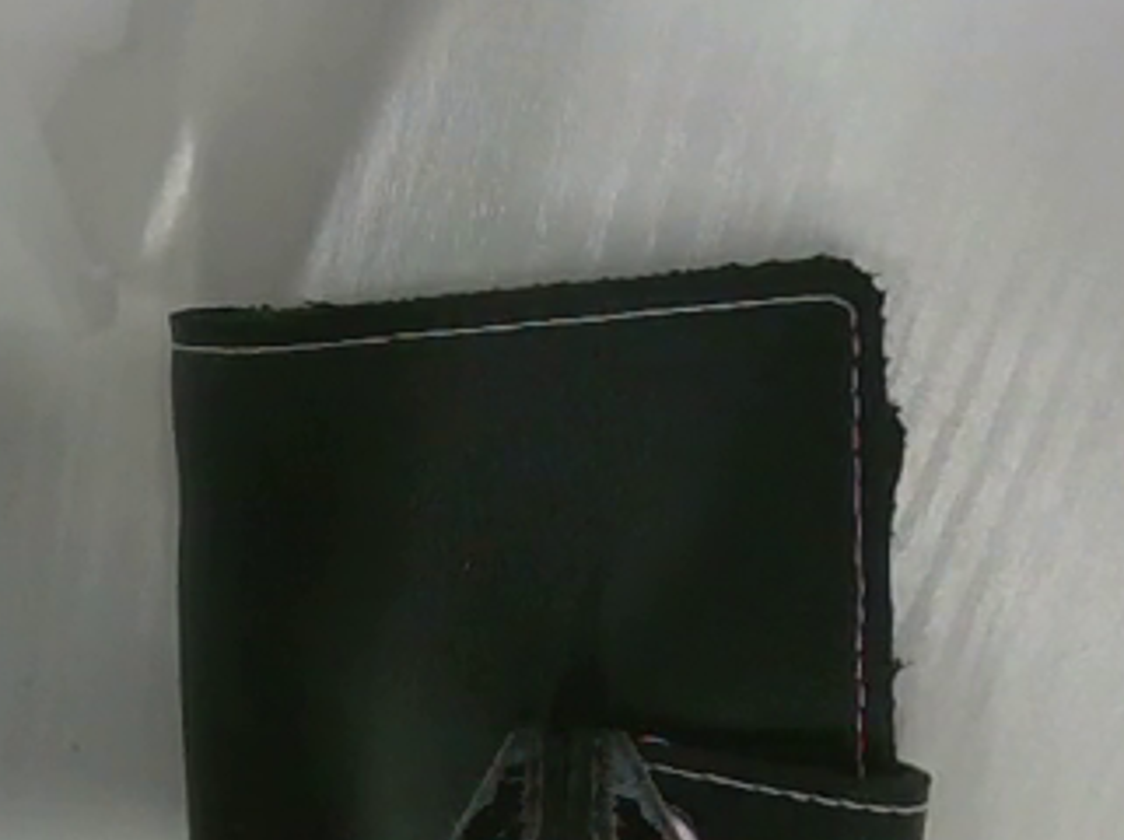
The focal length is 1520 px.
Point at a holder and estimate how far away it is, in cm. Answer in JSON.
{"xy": [505, 533], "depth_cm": 16.5}
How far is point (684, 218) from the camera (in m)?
0.156
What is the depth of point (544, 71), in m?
0.153
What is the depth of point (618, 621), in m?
0.166
